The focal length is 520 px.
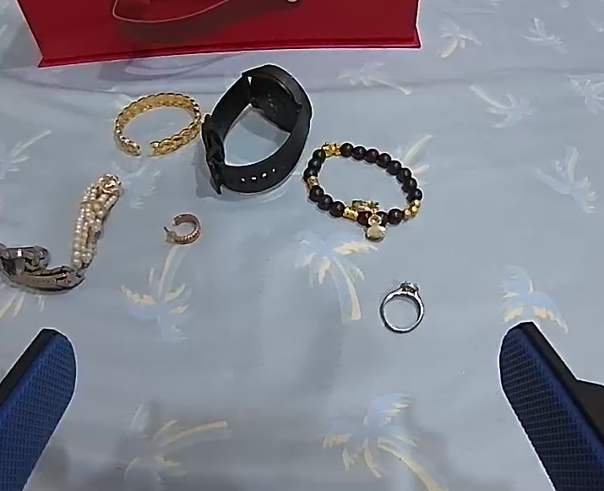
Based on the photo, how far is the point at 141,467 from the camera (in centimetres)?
20.2

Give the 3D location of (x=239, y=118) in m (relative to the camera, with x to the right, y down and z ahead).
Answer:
(-0.041, -0.083, 0.336)

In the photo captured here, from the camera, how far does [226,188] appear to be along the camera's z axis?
29.6 cm

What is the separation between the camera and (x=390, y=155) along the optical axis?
31.0cm

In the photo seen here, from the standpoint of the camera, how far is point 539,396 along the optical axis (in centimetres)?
9.5

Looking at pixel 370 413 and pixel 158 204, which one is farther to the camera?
pixel 158 204

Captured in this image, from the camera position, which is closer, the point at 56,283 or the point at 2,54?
the point at 56,283

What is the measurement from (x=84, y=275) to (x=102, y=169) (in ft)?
0.272

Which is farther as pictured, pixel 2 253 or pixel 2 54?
pixel 2 54

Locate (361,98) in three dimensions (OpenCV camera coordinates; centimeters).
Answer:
(4.1, -9.9, 34.5)

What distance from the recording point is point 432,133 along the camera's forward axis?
321 millimetres

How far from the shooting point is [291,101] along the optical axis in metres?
0.296

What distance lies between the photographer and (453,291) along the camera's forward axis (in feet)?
0.820

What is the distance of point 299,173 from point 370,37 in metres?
0.153

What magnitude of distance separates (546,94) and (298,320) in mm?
252

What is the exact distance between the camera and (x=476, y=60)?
1.221ft

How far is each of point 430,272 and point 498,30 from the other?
26.3cm

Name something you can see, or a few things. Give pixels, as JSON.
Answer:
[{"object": "silver ring", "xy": [404, 306]}]
